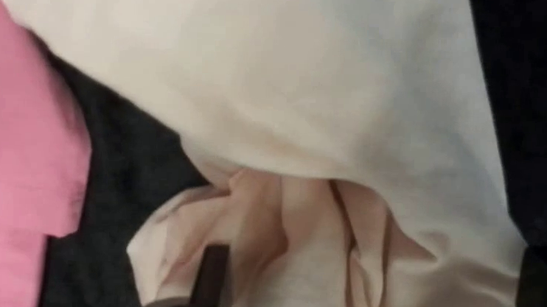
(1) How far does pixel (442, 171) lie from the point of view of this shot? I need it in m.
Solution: Close to 0.144 m.
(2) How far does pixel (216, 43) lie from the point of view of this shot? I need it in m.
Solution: Close to 0.139 m.
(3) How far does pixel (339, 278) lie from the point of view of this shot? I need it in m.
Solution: Close to 0.160 m.
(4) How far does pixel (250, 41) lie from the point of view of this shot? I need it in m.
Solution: Close to 0.139 m.
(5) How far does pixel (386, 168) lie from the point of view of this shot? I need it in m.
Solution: Close to 0.144 m.
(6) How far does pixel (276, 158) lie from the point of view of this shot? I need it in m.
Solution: Close to 0.148 m.
